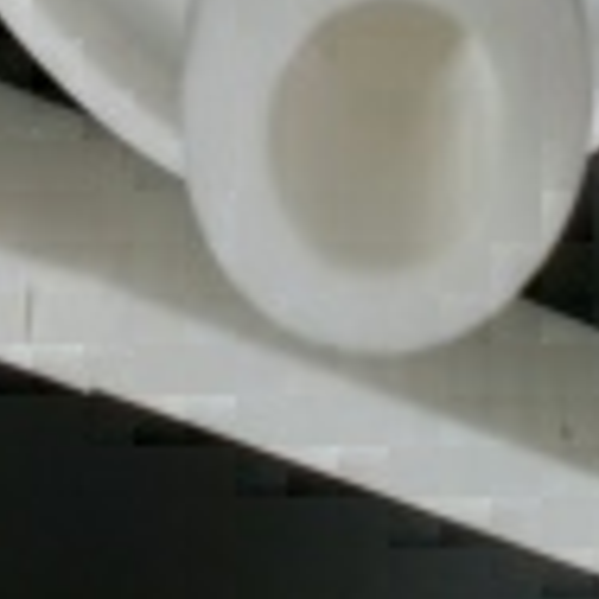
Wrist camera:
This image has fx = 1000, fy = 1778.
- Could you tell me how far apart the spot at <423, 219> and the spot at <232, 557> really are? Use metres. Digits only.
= 0.204
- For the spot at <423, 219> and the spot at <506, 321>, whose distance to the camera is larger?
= spot at <506, 321>
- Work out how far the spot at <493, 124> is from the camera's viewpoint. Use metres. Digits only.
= 0.108
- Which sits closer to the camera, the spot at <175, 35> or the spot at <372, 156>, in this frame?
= spot at <372, 156>
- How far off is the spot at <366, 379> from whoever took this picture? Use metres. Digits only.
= 0.235
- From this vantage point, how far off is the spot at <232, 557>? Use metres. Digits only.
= 0.310
